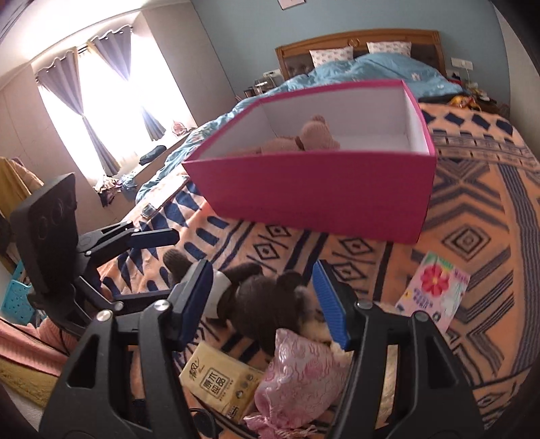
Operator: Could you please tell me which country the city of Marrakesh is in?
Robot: Morocco
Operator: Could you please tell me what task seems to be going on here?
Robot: A gripper seems to be picking up or sorting items on a patterned cloth.
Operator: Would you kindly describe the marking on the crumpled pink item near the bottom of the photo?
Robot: Small dark marks scattered over it
Operator: The spot at (111, 171): how much farther than the blue duvet seen at (371, 71) (millimeters)? Leave out the unit.
Robot: 761
Operator: What is the range offset of the box seen at (320, 194) behind the spot seen at (219, 381) (millimeters)? Leave out the unit.
Robot: 64
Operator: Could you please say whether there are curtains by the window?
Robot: Yes, there are.
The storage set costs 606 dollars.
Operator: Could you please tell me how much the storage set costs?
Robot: The storage set costs 606 dollars.
